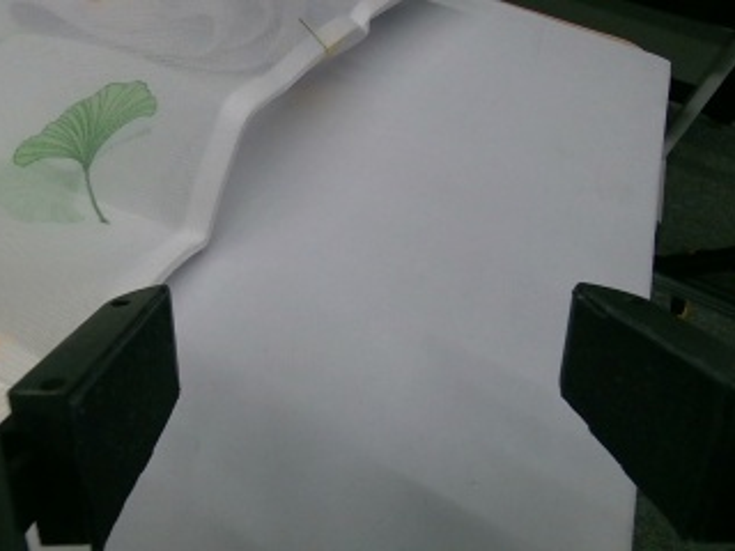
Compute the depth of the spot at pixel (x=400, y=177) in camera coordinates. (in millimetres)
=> 214 millimetres.
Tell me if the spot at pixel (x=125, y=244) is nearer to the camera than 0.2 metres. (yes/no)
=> Yes.
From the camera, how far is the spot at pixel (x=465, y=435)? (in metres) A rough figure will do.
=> 0.14 metres.
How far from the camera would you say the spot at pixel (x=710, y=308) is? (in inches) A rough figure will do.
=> 47 inches.
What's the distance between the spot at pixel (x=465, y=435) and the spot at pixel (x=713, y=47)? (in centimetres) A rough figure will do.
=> 146 centimetres.
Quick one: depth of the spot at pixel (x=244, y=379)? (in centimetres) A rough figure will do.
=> 14 centimetres.
